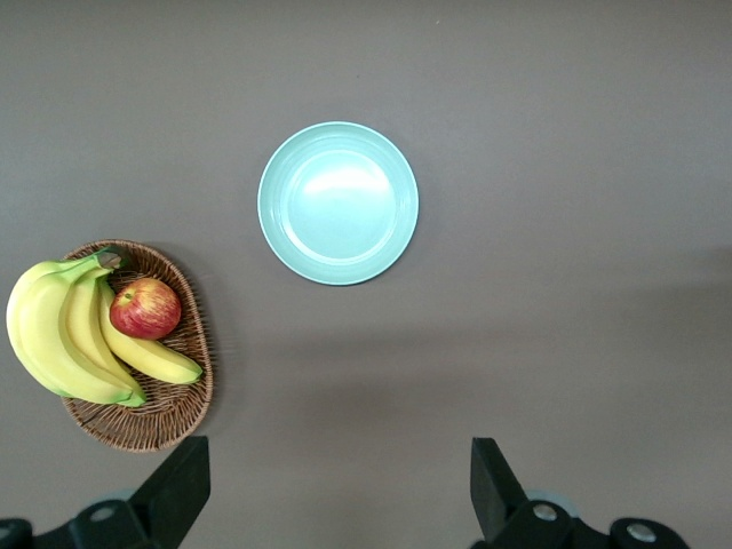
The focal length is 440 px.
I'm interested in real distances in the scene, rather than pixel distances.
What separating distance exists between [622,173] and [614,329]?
0.199 metres

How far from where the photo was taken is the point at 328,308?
22.80 inches

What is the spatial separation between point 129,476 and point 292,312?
12.96 inches

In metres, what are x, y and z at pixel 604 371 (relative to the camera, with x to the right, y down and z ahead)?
(0.307, 0.120, 0.576)

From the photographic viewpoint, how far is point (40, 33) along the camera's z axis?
0.554 m

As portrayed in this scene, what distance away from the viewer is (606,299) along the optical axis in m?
0.567

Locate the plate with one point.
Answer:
(337, 204)

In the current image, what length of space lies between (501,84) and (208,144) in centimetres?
37.5

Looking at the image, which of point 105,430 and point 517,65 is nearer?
point 517,65

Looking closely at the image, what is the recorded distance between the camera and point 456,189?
55.9 centimetres

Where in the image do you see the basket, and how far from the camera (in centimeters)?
(173,411), 58.9 centimeters

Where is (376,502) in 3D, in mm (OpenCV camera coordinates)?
(10, 306, 604)

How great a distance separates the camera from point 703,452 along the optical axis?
0.582 metres

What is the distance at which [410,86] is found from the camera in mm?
548

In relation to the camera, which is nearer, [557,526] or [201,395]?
[557,526]

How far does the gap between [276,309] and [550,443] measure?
0.405m

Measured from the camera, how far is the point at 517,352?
57.7 centimetres

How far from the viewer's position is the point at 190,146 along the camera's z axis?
56.3 cm
